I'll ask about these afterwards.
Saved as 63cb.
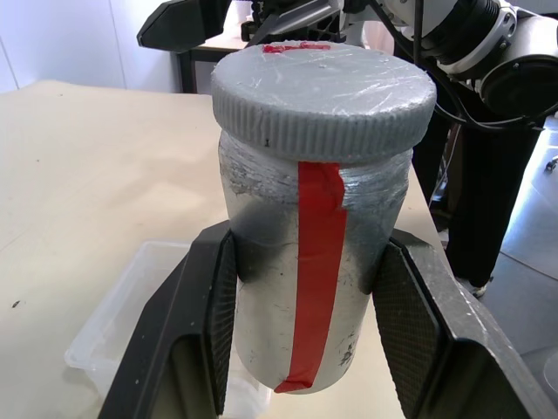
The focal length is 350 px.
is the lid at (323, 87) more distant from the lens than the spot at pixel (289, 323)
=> no
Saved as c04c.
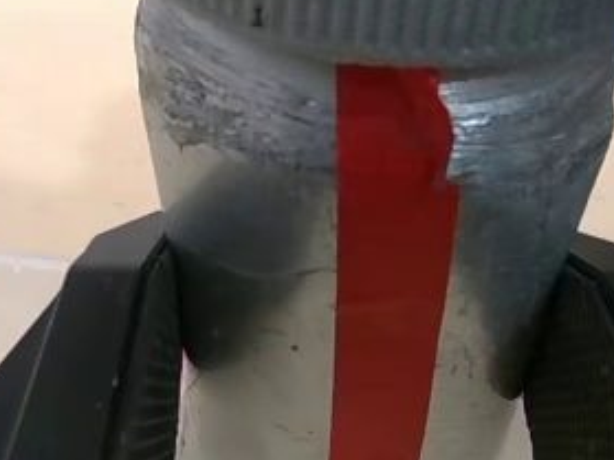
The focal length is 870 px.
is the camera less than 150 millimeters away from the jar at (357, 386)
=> yes
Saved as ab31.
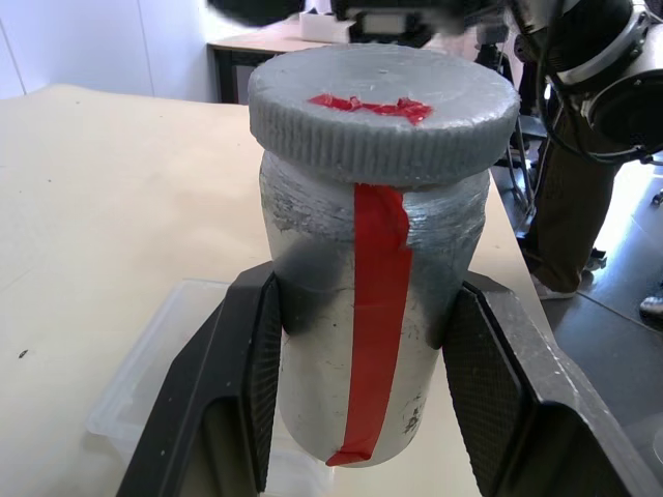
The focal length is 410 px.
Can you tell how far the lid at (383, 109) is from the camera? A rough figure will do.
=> about 63 millimeters
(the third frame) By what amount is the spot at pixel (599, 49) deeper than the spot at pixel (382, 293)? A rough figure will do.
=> about 198 millimeters
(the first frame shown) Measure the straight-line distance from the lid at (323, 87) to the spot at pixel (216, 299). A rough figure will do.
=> about 46 millimeters
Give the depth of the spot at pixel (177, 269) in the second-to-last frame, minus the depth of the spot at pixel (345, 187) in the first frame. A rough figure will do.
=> 20 millimeters
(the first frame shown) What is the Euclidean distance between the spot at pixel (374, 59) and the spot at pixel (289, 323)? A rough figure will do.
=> about 69 millimeters
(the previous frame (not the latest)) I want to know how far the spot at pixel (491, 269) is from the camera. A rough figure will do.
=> about 73 millimeters
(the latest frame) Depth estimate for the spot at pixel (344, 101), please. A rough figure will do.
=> about 64 millimeters
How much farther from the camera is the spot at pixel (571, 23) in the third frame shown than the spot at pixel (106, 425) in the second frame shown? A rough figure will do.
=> 198 millimeters
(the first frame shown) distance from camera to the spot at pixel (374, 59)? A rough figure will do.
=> about 84 millimeters
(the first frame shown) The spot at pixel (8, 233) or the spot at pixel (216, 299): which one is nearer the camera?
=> the spot at pixel (216, 299)
